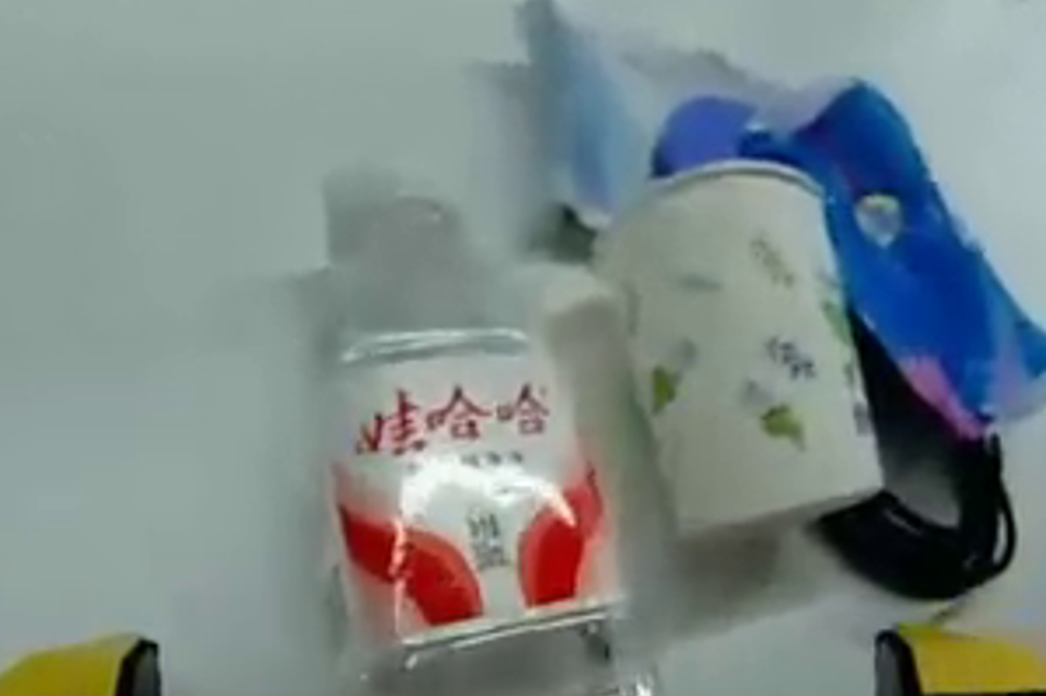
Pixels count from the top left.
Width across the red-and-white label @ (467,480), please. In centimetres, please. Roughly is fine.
4 centimetres

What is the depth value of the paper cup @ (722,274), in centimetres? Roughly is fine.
17 centimetres

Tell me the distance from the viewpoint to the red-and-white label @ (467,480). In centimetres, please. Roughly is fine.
12 centimetres

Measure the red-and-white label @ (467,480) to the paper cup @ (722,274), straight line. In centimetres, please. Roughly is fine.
8 centimetres

